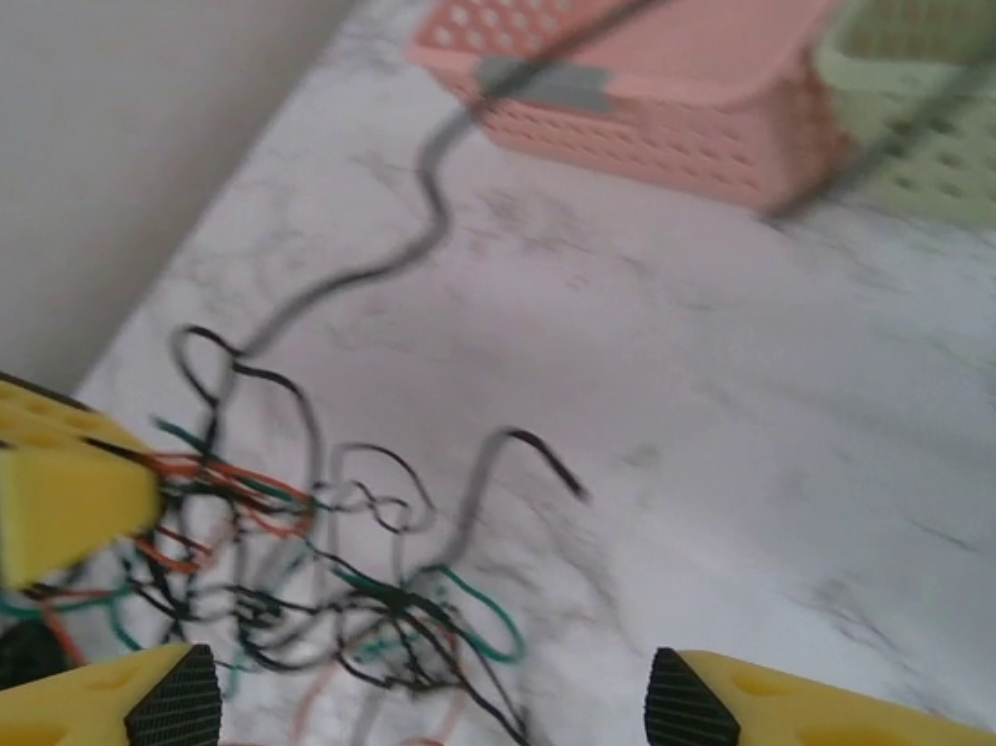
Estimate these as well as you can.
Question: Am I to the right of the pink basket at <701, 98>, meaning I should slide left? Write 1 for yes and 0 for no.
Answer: 0

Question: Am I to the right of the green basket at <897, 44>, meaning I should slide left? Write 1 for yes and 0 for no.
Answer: 0

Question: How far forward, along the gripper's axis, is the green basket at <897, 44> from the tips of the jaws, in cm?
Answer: 21 centimeters

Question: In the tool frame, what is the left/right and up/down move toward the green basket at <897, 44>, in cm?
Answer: 16 centimeters right, 8 centimeters up

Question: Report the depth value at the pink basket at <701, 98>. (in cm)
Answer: 25 centimeters

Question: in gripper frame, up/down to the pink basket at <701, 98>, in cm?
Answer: 6 centimeters up

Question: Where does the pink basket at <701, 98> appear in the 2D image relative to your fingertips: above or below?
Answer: above

